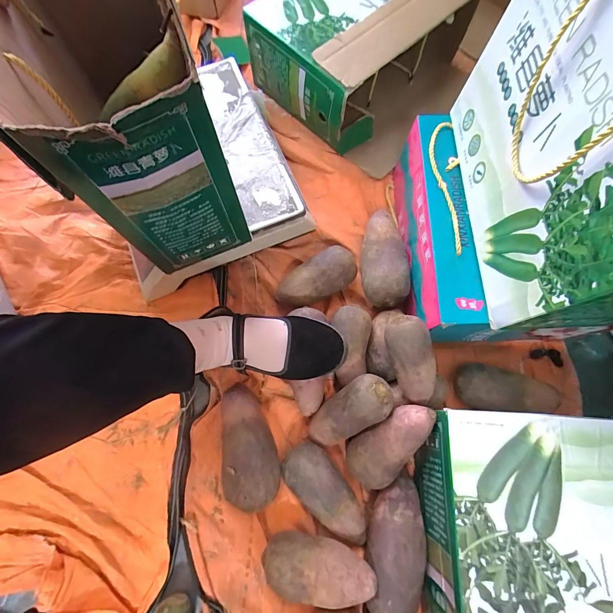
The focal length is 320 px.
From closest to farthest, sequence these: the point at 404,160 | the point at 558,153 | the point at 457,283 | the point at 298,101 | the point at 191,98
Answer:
the point at 191,98
the point at 558,153
the point at 457,283
the point at 404,160
the point at 298,101

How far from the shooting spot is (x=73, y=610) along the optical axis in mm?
424

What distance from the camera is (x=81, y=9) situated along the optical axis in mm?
411

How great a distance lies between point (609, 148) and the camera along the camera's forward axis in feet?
0.844

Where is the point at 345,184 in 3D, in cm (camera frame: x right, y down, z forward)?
(7.4, -23.3, 61.6)

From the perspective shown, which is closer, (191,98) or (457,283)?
(191,98)

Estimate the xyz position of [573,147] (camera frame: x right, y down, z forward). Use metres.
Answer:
(0.240, -0.143, 0.290)

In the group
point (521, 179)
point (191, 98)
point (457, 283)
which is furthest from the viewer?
point (457, 283)

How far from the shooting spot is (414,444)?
1.392ft

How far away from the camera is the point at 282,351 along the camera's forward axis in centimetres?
43.3

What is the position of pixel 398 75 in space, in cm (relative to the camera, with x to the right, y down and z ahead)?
(19.5, -49.0, 68.4)

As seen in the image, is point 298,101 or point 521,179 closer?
point 521,179

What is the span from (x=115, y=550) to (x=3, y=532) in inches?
6.46

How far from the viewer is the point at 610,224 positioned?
0.259 metres

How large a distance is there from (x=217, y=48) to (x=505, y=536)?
95.7 centimetres

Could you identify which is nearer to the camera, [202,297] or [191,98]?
[191,98]

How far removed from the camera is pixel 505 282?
383 millimetres

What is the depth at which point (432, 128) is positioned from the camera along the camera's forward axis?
48.2 cm

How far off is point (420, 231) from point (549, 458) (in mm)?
326

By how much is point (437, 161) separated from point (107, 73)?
48.5 cm

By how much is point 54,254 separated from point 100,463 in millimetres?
366

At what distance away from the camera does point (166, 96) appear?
22.0 centimetres

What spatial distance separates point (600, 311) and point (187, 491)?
57.4cm
